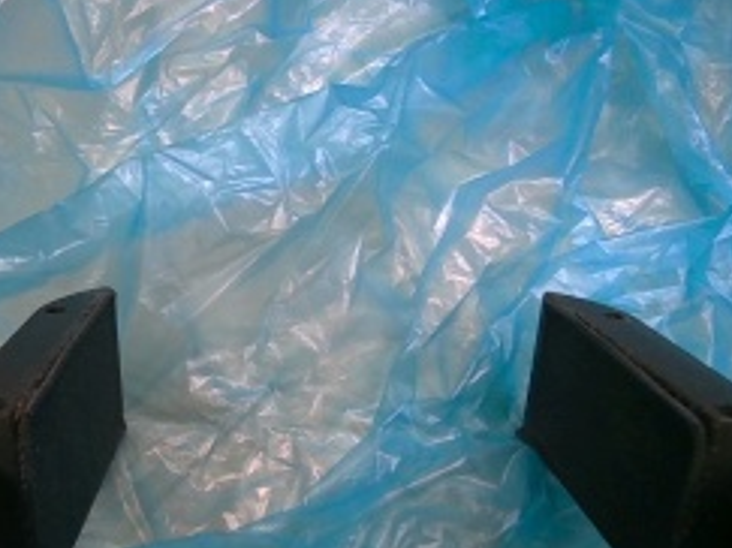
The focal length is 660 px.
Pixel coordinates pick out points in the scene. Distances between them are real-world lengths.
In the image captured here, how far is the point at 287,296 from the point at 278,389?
0.017m

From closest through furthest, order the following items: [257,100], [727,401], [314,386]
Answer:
[727,401], [314,386], [257,100]

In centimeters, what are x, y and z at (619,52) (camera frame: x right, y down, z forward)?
(5.5, -4.9, 15.6)

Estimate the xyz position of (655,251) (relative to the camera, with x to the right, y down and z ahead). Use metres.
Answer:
(0.053, -0.004, 0.132)

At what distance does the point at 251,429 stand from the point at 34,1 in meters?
0.119

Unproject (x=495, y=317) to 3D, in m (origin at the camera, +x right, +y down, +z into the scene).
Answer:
(0.022, 0.008, 0.121)

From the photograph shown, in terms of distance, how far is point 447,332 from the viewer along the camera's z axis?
11.7cm

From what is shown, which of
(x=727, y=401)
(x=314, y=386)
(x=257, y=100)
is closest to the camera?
(x=727, y=401)

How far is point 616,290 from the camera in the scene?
4.88 inches

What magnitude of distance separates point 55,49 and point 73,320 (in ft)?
0.308

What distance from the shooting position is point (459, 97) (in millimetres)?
146

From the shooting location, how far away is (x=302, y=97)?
0.461 ft

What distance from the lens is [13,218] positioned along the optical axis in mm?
119

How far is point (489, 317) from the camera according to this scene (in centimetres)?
12.1

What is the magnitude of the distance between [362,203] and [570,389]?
0.190ft

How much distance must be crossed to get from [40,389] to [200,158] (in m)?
0.074

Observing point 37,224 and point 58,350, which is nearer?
point 58,350

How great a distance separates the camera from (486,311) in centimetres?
12.1

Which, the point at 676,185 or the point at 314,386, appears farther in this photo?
the point at 676,185

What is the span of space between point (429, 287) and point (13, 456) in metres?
0.078

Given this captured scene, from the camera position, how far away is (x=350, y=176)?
0.428 ft

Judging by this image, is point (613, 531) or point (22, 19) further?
point (22, 19)

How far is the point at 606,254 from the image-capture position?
13.2cm
